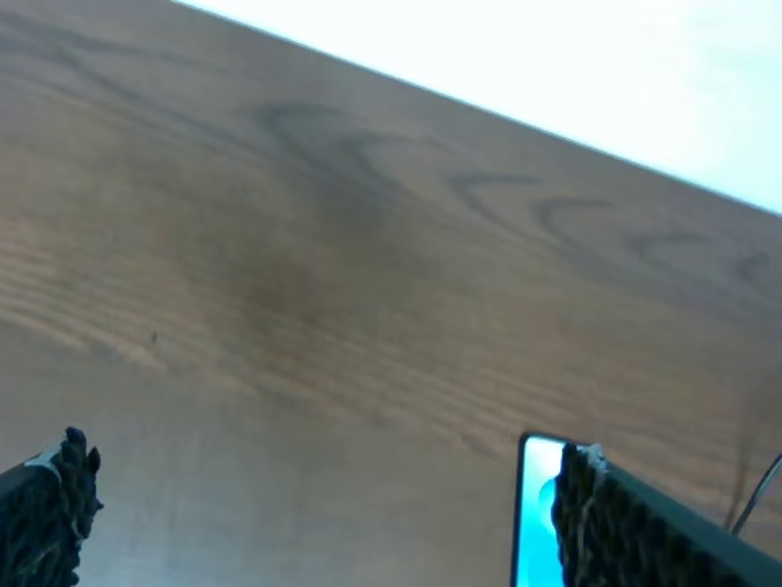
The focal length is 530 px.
> please estimate depth for the phone
I need it in mm. No need to be exact.
408 millimeters
> camera view, up or down, to get the fingers pointed at the phone
down
> Which way is the phone from the fingertips, left or right, and how far? I need it in mm. No need to be exact.
right 158 millimeters
